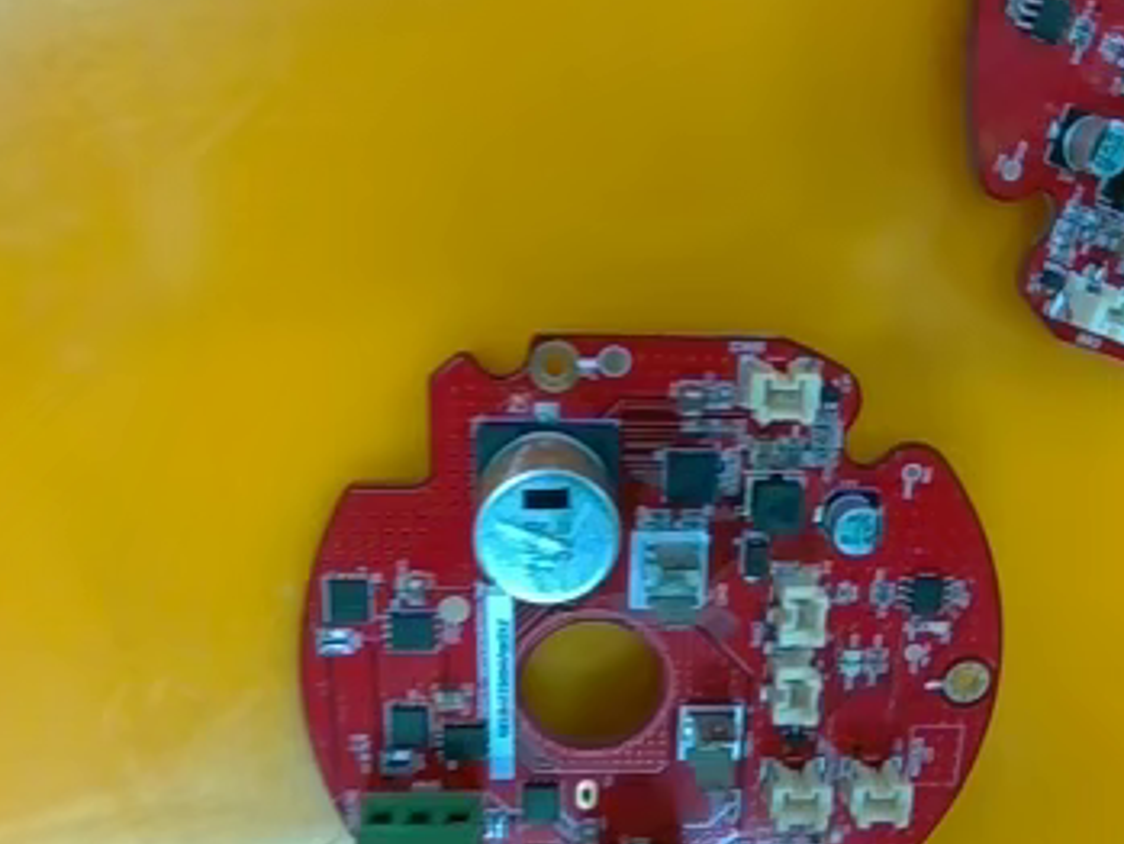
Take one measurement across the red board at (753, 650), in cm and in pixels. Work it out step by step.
Actual span ≈ 9.1 cm
Opposite edges: (304, 650), (1000, 650)
Span in pixels = 1000 - 304 = 696 px
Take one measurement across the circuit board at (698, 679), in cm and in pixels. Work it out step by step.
Actual span ≈ 9.2 cm
Opposite edges: (332, 517), (953, 792)
Span in pixels = sqrt((953 - 332)^2 + (792 - 517)^2) = 679 px
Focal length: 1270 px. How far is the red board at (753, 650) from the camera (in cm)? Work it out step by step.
Distance from the camera = focal length * actual span / span in pixels = 1270 * 9.1 / 696 = 16.6 cm
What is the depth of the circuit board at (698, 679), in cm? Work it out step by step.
Distance from the camera = focal length * actual span / span in pixels = 1270 * 9.2 / 679 = 17.2 cm
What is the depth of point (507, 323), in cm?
15.2
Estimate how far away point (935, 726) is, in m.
0.17
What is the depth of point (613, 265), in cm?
15.2
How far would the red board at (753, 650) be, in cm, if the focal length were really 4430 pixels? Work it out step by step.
Distance from the camera = focal length * actual span / span in pixels = 4430 * 9.1 / 696 = 57.9 cm
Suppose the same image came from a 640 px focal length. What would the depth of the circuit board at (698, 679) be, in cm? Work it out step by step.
Distance from the camera = focal length * actual span / span in pixels = 640 * 9.2 / 679 = 8.7 cm
